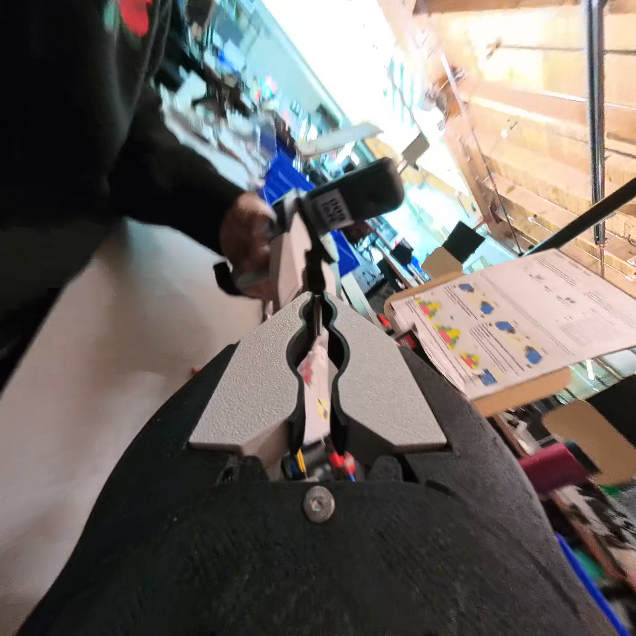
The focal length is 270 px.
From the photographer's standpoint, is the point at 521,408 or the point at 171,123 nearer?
the point at 171,123

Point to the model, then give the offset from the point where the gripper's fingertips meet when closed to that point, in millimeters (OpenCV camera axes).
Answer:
[341, 461], offset (17, 123, 50)

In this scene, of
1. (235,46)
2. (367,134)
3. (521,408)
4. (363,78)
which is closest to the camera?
(367,134)

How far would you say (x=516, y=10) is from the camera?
270.7 cm

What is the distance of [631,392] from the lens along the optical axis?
1144 mm

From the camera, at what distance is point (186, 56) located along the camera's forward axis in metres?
2.178

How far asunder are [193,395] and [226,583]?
45mm

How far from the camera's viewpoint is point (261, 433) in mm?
66

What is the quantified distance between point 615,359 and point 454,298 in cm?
547.9

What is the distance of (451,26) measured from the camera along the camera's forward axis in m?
3.921

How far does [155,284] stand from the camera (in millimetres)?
304

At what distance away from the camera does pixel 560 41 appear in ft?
9.388

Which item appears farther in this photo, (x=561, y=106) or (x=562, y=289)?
(x=561, y=106)

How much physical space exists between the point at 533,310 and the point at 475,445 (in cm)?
64.8

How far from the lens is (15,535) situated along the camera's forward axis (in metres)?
0.133

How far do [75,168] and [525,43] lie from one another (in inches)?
202.19

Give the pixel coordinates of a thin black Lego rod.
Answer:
[316,315]

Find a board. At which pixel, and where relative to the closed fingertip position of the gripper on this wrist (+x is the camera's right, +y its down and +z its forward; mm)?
(516, 320), offset (413, 19, 403)

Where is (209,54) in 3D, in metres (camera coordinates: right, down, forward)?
(-1.349, -3.277, 3.319)

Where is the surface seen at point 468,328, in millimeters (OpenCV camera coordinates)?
(323, 22, 574)
